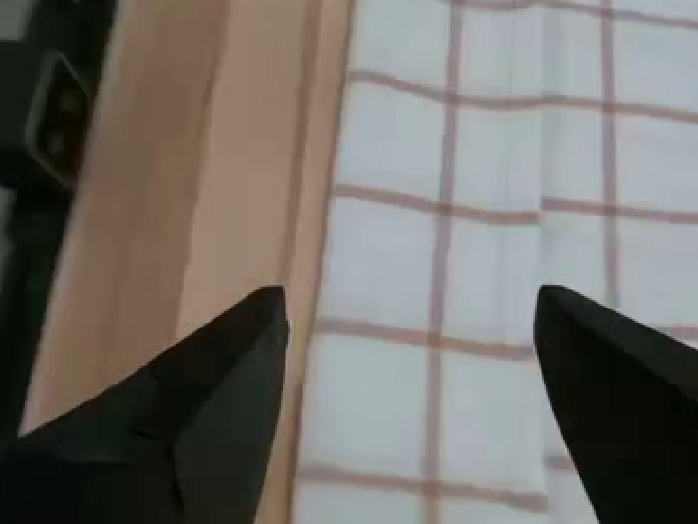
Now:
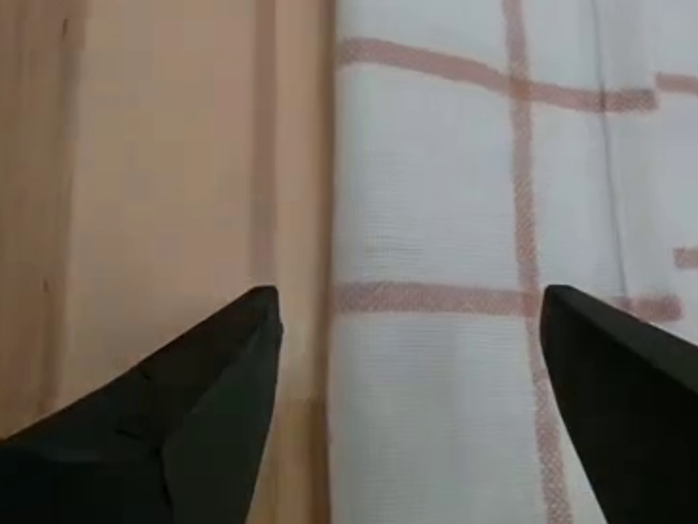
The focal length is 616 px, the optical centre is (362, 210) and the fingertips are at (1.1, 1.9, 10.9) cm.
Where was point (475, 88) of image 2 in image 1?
[414, 211]
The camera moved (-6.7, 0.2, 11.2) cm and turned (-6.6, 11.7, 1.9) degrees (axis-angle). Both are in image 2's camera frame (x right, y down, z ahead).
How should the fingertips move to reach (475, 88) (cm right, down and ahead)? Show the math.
Match in image 1: (414, 211)
Lens distortion: small
With the camera's turn undone = (414, 211) rotated by (6.6, -11.7, -1.9) degrees = (286, 140)
Shift in x = 286 - 475 = -189 px
Pixels from centre = 286 - 362 = -76 px
Depth = (focal length · move right - pixels from centre · move ahead) / shift = (616 · (-6.7) - (-76) · 11.2) / (-189) = (-4127.2 - (-851.2)) / (-189) = -3276 / (-189) = 17.3 cm
Right of the camera = (x - centre x) · depth / focal length = (475 - 362) · 17.3 / 616 = 3.2 cm
Down from the camera = (y - centre y) · depth / focal length = (88 - 210) · 17.3 / 616 = -3.4 cm
Offset = (right, down, depth) - fingertips = (3.2, -3.4, 17.3) - (1.1, 1.9, 10.9) = (2.1, -5.3, 6.4) cm
Is that point where the fingertips would close? no
